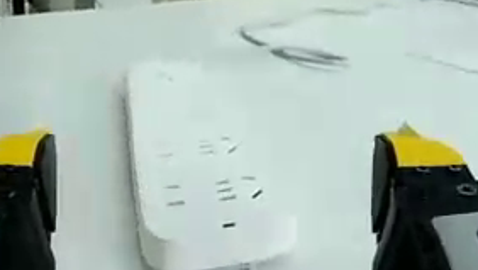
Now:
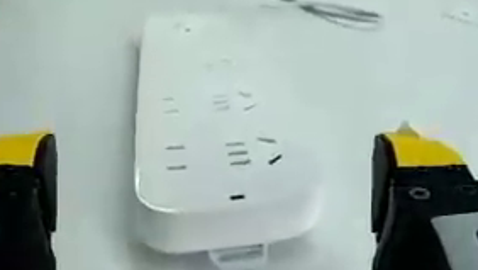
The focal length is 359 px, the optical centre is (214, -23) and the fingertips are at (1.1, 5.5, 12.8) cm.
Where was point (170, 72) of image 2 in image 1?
[158, 119]
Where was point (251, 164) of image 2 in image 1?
[237, 199]
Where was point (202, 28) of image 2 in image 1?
[183, 76]
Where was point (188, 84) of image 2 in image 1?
[176, 130]
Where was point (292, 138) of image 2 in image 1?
[270, 177]
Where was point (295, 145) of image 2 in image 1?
[274, 182]
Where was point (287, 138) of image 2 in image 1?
[266, 176]
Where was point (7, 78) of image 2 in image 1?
[2, 120]
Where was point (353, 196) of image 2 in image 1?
[326, 223]
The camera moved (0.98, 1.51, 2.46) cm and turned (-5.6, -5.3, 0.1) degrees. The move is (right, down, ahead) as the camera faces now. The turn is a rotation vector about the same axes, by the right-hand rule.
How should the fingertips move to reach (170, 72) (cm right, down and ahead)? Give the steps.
Match in image 1: (158, 119)
Lens distortion: too large to triangulate
Estimated depth ≈ 19.9 cm
Right of the camera = (x - centre x) * depth / focal length = (170 - 214) * 19.9 / 359 = -2.4 cm
Down from the camera = (y - centre y) * depth / focal length = (72 - (-23)) * 19.9 / 359 = 5.3 cm
From the fingertips = (right, down, depth) - fingertips = (-2.4, 5.3, 19.9) - (1.1, 5.5, 12.8) = (-3.5, -0.2, 7.1) cm
Between the fingers? no
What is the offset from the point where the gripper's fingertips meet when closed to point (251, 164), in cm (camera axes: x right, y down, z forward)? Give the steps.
Match in image 1: (237, 199)
Lens distortion: significant, but it mostly cancels in the depth
With the camera's turn undone = (237, 199) rotated by (5.6, 5.3, -0.1) degrees = (269, 155)
Parallax in x = 269 - 251 = 18 px
Pixels from centre = 269 - 214 = 55 px
Depth = (focal length * move right - pixels from centre * move ahead) / parallax = (359 * 0.98 - 55 * 2.46) / 18 = (351.82 - 135.3) / 18 = 216.52 / 18 = 12.0 cm
Right of the camera ≈ 1.4 cm
Down from the camera ≈ 6.9 cm
From the fingertips = (right, down, depth) - fingertips = (1.4, 6.9, 12.0) - (1.1, 5.5, 12.8) = (0.3, 1.4, -0.8) cm
Between the fingers? maybe
